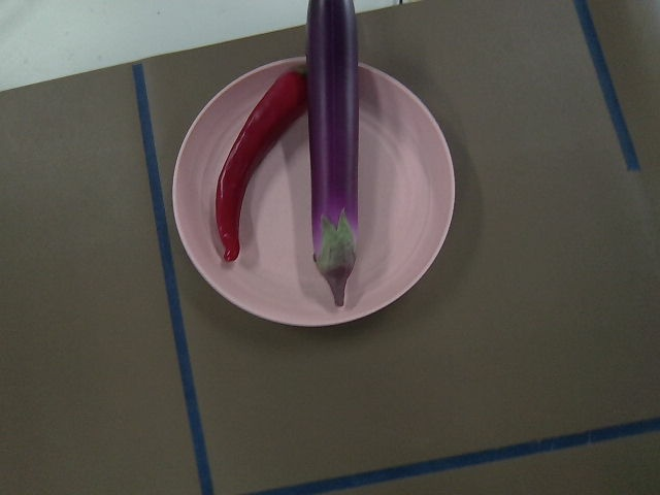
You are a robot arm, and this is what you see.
I want the one farther from the camera, the eggplant located at (332, 133) or the point at (167, 56).
point at (167, 56)
Report the depth value at the chili located at (253, 156). Give it in centimeters. Number only.
40.8
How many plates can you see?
Just one.
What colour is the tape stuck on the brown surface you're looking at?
The tape is blue.
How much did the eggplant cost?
Can't tell from the photo.
